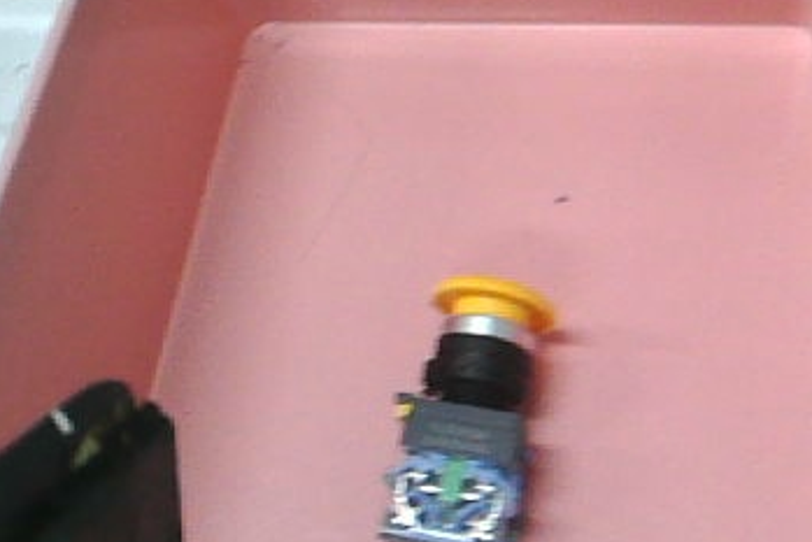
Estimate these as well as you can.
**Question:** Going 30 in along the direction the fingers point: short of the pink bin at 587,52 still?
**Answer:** No

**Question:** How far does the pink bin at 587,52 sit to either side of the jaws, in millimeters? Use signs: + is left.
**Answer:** -24

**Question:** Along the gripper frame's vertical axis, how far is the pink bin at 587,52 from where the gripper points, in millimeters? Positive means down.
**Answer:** 47

